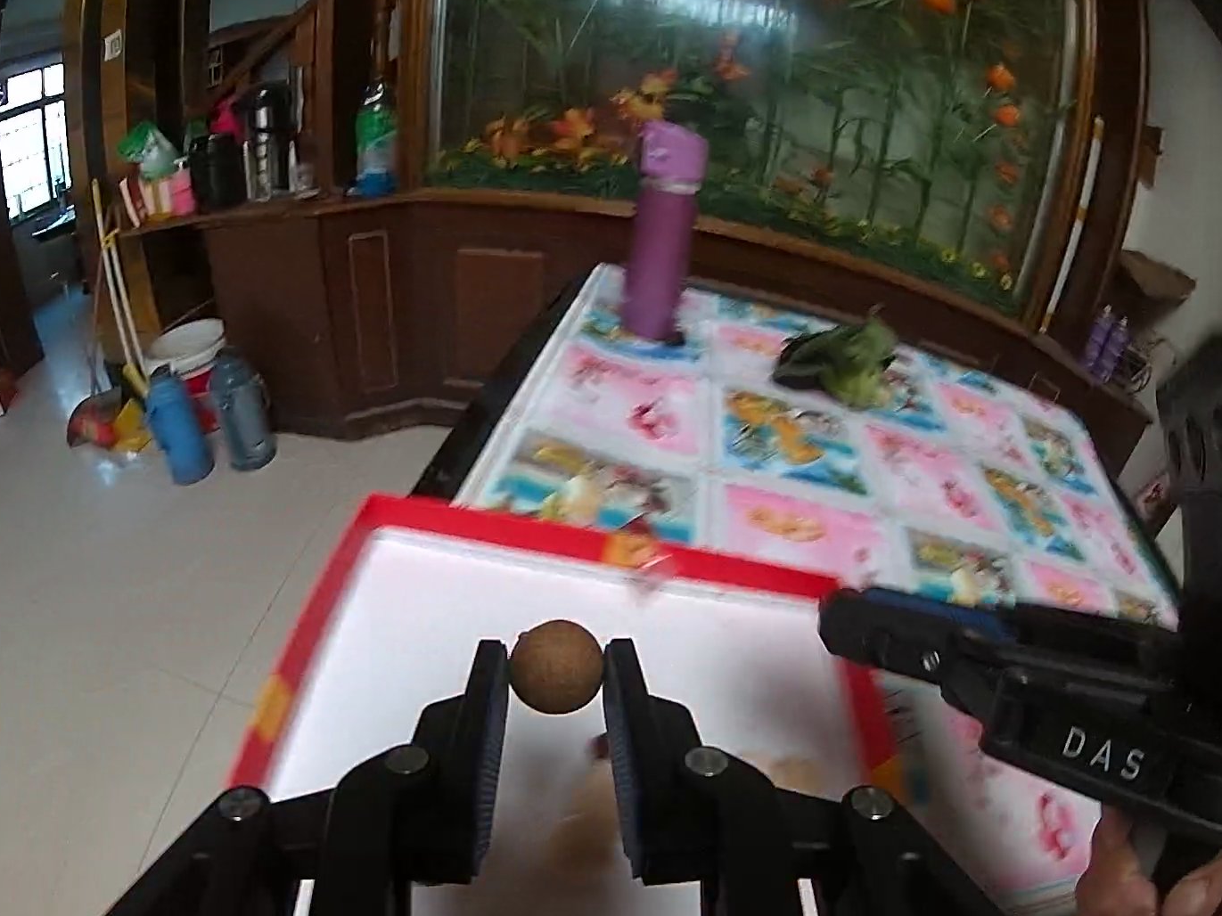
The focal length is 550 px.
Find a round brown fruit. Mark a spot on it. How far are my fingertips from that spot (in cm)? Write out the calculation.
Where the fingertips would meet: at (550, 663), depth ≈ 13.1 cm
Round brown fruit: at (554, 671), depth ≈ 10.7 cm
Forward = object depth - fingertip depth = 10.7 - 13.1 = -2.4 cm
Right of the fingertips ≈ 0.1 cm
Down from the fingertips ≈ -0.5 cm
Total distance = √(forward² + right² + down²) = √((-2.4)² + 0.1² + (-0.5)²) = 2.5 cm
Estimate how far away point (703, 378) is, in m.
0.47
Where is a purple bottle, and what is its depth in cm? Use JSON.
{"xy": [673, 156], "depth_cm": 39.1}
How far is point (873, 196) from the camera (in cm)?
102.2
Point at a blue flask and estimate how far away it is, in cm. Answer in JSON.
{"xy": [173, 421], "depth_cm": 122.2}
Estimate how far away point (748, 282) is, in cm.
115.3
